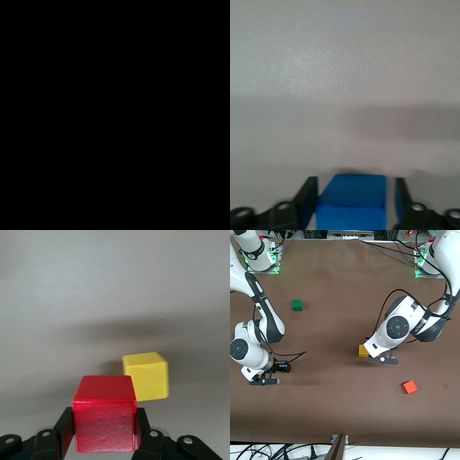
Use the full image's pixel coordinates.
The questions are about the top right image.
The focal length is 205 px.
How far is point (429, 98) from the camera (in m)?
0.17
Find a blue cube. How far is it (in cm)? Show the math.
Location: (352, 208)
Edges: (316, 206), (385, 206)
Span in the image = 385 - 316 = 69 px
True span ≈ 4.6 cm
Distance from the camera = focal length · true span / span in the image = 205 · 4.6 / 69 = 13.7 cm
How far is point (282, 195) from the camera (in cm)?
19.0
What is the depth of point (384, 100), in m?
0.17
